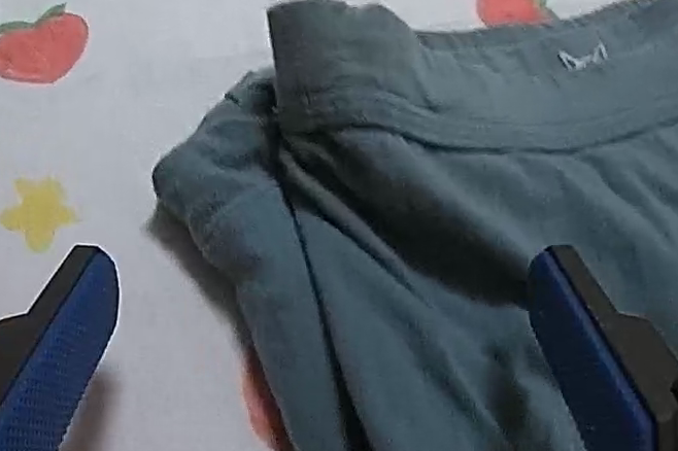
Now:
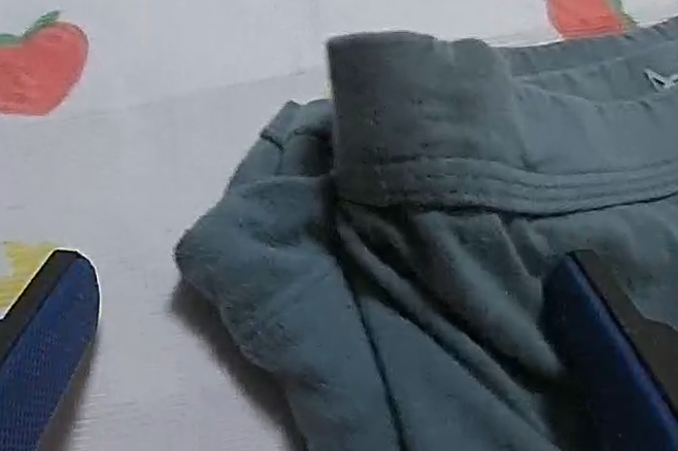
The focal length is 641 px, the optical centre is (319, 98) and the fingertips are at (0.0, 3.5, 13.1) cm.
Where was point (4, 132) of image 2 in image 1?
[18, 95]
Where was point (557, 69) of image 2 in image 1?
[475, 48]
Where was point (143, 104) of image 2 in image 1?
[132, 75]
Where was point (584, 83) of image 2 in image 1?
[498, 60]
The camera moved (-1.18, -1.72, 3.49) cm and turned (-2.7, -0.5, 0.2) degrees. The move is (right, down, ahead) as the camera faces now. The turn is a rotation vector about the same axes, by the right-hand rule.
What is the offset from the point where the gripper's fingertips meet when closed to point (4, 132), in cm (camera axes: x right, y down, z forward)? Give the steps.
Same point in image 1: (18, 95)
Lens distortion: noticeable, but triangulation still works here
With the camera's turn undone = (18, 95) rotated by (2.7, 0.5, -0.2) degrees = (24, 66)
Disparity in y = 66 − 132 = -66 px
Pixels from centre = 66 − 98 = -32 px
Depth = (focal length × move down − pixels from centre × move ahead) / disparity = (641 × (-1.72) − (-32) × 3.49) / (-66) = (-1102.52 − (-111.68)) / (-66) = -990.84 / (-66) = 15.0 cm
Right of the camera ≈ -8.1 cm
Down from the camera ≈ 0.9 cm
From the fingertips = (right, down, depth) − fingertips = (-8.1, 0.9, 15.0) − (0.0, 3.5, 13.1) = (-8.1, -2.6, 1.9) cm
Between the fingers? no
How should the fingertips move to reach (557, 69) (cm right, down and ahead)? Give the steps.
Same point in image 1: (475, 48)
Lens distortion: too large to triangulate
Depth ≈ 15.6 cm
Right of the camera ≈ 6.1 cm
Down from the camera ≈ -0.7 cm
From the fingertips = (right, down, depth) − fingertips = (6.1, -0.7, 15.6) − (0.0, 3.5, 13.1) = (6.1, -4.2, 2.5) cm
Between the fingers? no
